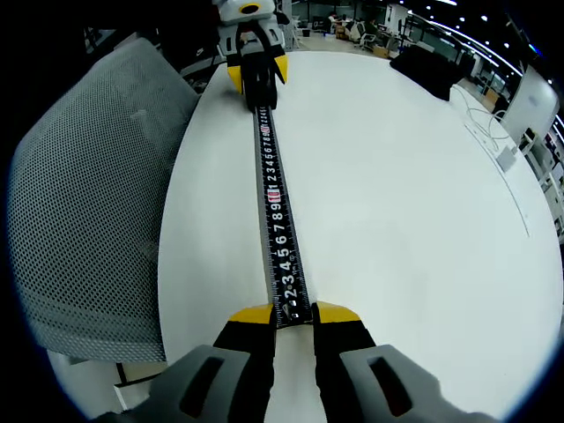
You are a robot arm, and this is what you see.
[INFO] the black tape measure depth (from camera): 119 millimeters
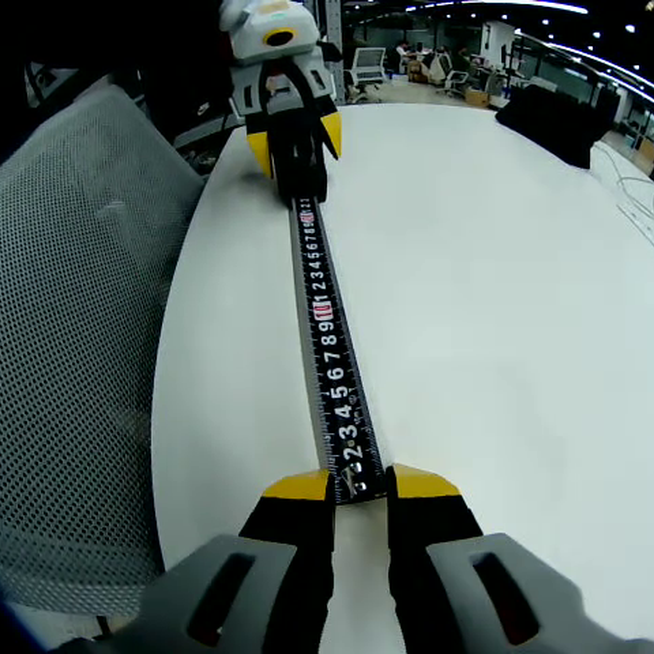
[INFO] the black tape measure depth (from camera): 138 millimeters
